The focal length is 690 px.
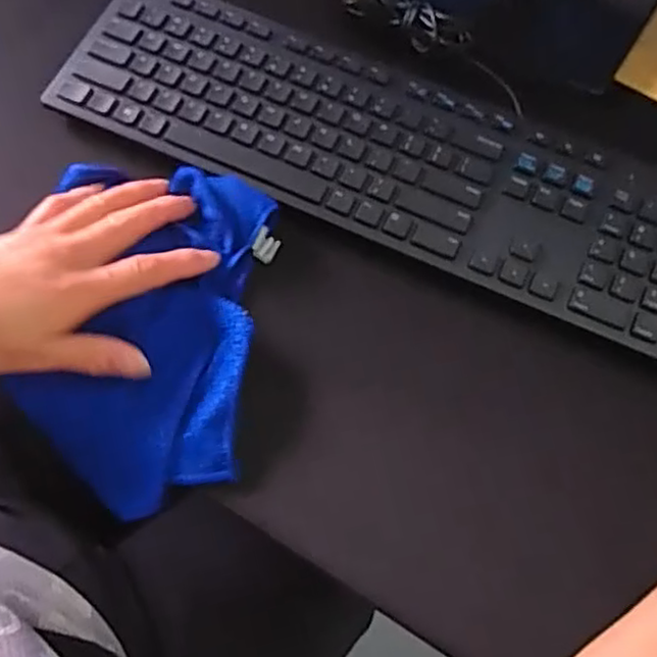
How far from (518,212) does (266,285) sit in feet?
0.53

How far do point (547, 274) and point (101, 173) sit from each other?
0.28 m

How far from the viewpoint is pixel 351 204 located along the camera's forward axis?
1.416ft

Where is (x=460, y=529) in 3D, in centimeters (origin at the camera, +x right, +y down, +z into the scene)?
(7.3, 11.2, 37.6)

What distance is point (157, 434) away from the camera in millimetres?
376

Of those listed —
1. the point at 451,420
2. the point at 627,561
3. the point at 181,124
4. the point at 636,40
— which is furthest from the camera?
the point at 636,40

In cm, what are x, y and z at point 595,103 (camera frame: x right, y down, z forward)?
(18.2, -15.3, 48.2)

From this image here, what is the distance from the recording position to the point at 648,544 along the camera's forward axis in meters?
0.35

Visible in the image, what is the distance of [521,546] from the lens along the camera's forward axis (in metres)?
0.37

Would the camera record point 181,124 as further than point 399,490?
Yes

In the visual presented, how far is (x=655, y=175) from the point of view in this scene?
44.6cm

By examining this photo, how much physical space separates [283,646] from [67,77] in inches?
17.00

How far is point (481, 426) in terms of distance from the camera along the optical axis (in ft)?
1.31

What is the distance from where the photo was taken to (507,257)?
0.42m

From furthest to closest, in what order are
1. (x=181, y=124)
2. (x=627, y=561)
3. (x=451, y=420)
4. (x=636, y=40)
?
(x=636, y=40) → (x=181, y=124) → (x=451, y=420) → (x=627, y=561)

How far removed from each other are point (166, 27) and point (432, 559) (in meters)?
0.39

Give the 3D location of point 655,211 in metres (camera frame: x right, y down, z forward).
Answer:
(0.202, -0.072, 0.433)

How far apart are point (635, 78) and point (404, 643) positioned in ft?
2.79

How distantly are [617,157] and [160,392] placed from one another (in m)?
0.32

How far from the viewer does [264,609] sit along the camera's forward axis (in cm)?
52.0

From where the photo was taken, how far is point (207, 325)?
0.41 metres

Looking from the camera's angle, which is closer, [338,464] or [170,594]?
[338,464]

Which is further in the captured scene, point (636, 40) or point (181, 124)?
point (636, 40)
